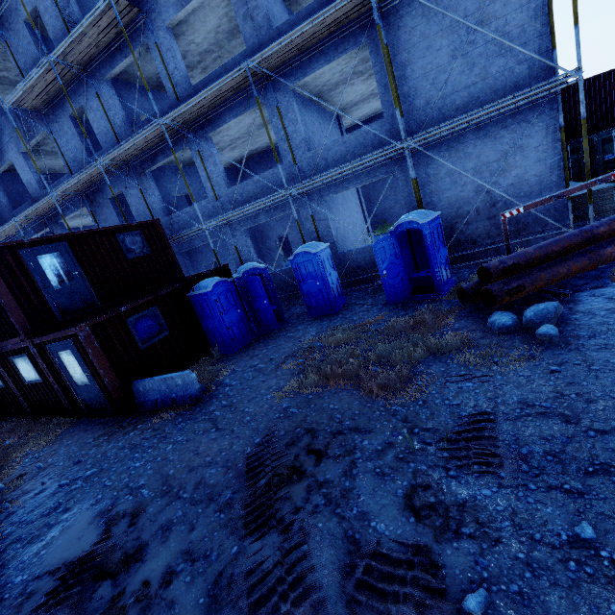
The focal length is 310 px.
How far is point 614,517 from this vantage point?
106 inches

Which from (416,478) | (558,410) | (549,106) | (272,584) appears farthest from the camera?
(549,106)

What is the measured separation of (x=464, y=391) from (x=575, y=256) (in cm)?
463

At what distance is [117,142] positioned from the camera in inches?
573

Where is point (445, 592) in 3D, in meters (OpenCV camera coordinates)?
(1.17, 2.42, 2.61)

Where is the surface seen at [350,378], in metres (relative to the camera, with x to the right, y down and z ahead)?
(0.85, 1.41, 6.14)

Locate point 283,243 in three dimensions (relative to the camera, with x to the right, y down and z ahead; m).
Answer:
(-2.02, -5.49, 26.44)

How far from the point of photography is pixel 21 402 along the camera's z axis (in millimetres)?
9914

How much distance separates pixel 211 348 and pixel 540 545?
389 inches

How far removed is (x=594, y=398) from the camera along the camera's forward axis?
388 cm

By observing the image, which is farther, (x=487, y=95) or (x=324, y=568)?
(x=487, y=95)

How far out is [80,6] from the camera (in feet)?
44.7

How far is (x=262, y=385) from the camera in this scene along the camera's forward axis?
7.15 m

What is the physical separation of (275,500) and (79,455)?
18.4ft

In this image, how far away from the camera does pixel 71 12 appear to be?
13.0 metres

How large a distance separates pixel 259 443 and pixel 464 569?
10.9 feet

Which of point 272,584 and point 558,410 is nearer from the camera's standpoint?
point 272,584

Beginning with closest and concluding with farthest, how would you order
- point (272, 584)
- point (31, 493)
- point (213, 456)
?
point (272, 584)
point (213, 456)
point (31, 493)

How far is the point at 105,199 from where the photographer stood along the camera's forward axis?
16156 mm

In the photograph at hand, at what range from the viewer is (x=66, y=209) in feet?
57.3

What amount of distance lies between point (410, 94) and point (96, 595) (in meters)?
13.3

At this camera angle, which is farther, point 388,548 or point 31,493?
point 31,493

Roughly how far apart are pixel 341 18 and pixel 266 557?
42.0 ft
